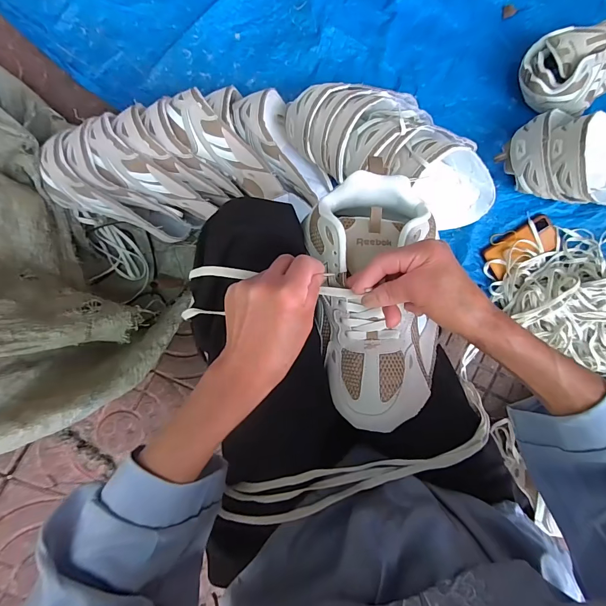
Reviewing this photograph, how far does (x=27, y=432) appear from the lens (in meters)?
0.494

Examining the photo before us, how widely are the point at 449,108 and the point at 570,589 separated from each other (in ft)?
2.550

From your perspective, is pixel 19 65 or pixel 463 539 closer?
pixel 463 539

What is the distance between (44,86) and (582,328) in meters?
1.130

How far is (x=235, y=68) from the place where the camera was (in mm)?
694

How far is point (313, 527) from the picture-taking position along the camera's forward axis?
14.22 inches

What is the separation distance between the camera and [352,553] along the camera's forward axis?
0.322 metres

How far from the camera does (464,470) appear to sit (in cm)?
34.9

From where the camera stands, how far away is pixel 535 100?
62.7 cm

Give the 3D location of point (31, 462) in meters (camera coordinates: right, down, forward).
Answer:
(-0.470, 0.273, 0.709)

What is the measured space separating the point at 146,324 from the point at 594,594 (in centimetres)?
62.3

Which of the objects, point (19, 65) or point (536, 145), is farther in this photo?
point (19, 65)

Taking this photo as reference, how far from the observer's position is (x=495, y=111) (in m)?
0.697

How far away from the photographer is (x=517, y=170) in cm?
63.2

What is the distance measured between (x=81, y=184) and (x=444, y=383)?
0.589 metres

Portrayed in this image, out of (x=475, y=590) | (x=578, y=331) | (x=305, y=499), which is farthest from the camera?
(x=578, y=331)

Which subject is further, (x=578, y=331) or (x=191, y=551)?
(x=578, y=331)

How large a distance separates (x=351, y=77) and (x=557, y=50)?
1.273 ft

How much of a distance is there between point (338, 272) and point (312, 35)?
2.074 feet

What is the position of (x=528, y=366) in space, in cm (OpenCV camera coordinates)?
(17.2, 4.7, 26.2)

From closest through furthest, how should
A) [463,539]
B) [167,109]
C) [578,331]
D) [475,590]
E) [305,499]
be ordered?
[475,590], [463,539], [305,499], [167,109], [578,331]

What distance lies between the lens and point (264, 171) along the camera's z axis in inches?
23.02

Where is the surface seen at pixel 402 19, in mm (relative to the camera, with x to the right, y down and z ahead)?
(209, -593, 680)
